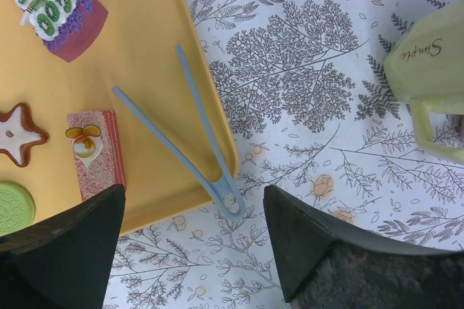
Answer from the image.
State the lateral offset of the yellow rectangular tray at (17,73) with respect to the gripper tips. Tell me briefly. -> Close to 13.9 centimeters left.
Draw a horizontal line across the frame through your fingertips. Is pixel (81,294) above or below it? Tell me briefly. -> Pixel (81,294) appears below the fingertips in the frame.
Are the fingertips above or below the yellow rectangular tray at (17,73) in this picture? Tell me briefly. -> In the picture, the fingertips are below the yellow rectangular tray at (17,73).
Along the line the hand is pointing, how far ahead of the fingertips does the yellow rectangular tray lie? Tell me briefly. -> 10.7 centimeters.
